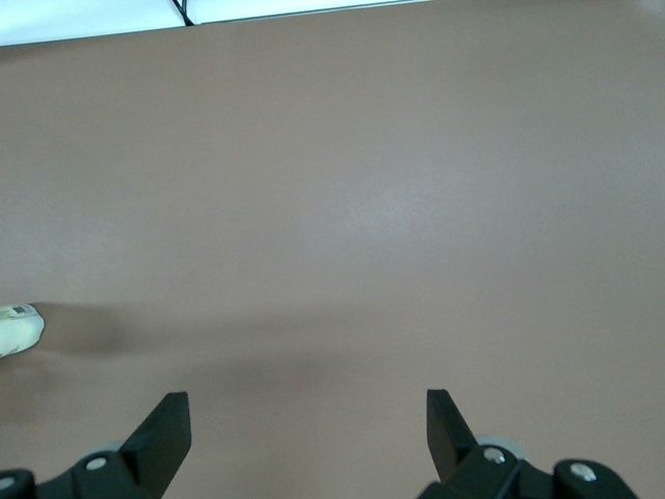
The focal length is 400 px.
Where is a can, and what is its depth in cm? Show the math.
Pixel: (18, 327)
Edges: (22, 305), (22, 350)
Apparent span = 350 - 305 = 45 px
True span ≈ 6.8 cm
Distance from the camera = focal length · true span / apparent span = 400 · 6.8 / 45 = 60.4 cm
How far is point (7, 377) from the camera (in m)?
0.633
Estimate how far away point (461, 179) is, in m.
0.618
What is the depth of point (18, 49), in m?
0.642
